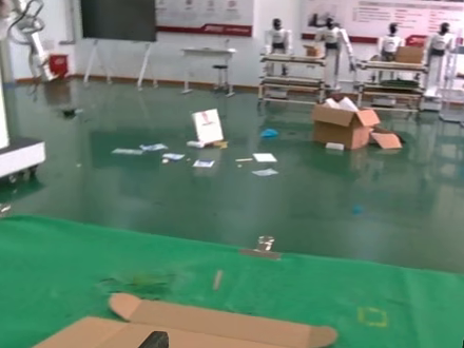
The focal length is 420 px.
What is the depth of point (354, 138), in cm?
418.0
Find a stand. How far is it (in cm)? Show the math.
Position in the image: (116, 17)
Endpoints: (83, 39), (156, 39)
Size in the image = 156 - 83 = 73 px
Physical size ≈ 125.9 cm
Depth = focal length × physical size / size in the image = 420 × 125.9 / 73 = 724.4 cm
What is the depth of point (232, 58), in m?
7.232
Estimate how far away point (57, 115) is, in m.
5.123
